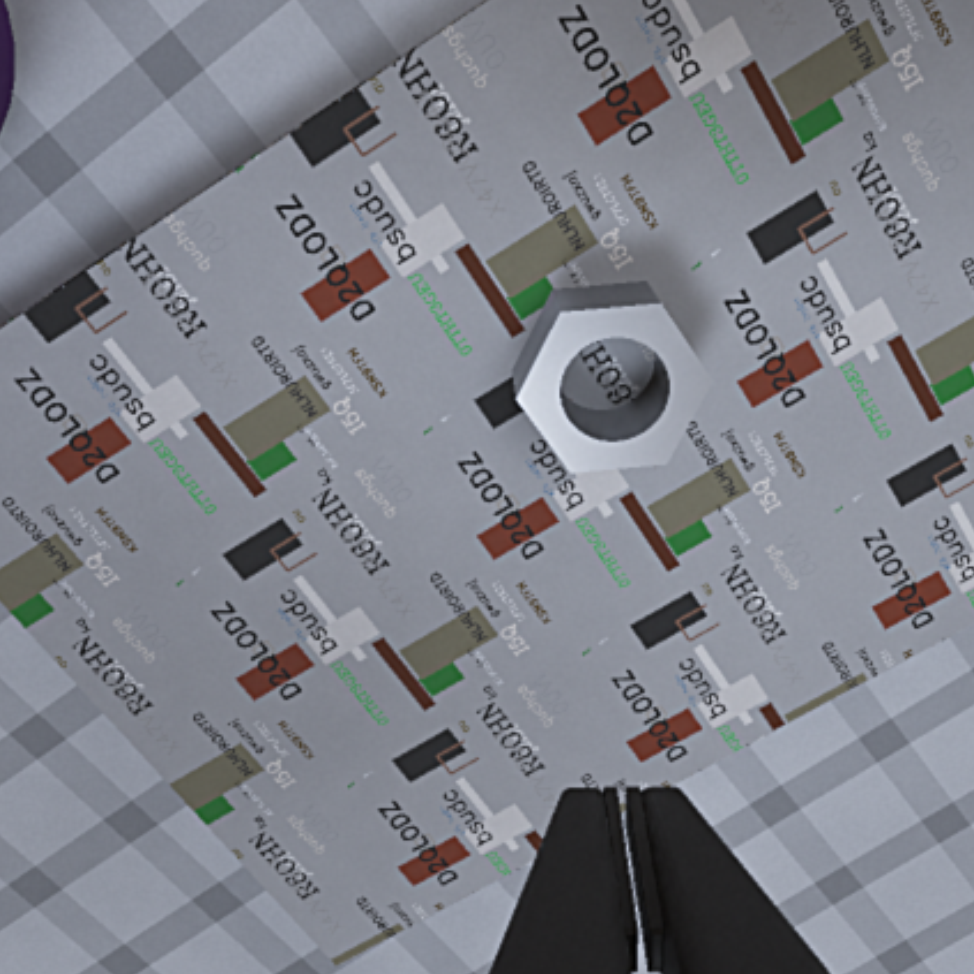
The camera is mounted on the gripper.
The lateral and vertical move bringing the gripper in line with the book @ (813, 229) is 0.038 m right and 0.036 m up.
In this image, point (54, 72) sits on the gripper's left.
Seen from the wrist camera, the nut @ (625, 424) is offset from the fingertips by 0.009 m right.
For the arm to point straight at the nut @ (625, 424), its up/down shift in the gripper's own frame is 0.007 m up.
The nut @ (625, 424) lies ahead of the gripper tips, along the gripper axis, by 0.080 m.
